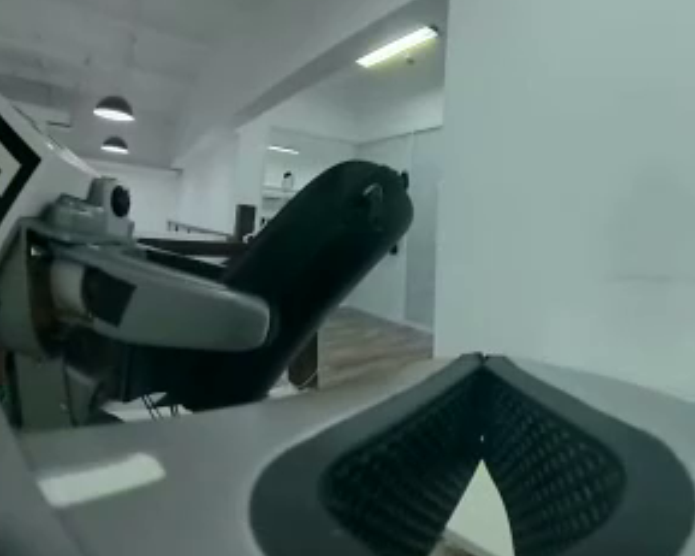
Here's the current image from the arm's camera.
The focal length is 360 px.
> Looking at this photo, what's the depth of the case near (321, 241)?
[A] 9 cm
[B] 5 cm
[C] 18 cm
[C] 18 cm
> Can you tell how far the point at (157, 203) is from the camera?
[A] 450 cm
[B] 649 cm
[B] 649 cm
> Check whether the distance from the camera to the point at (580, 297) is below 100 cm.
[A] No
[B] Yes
[B] Yes
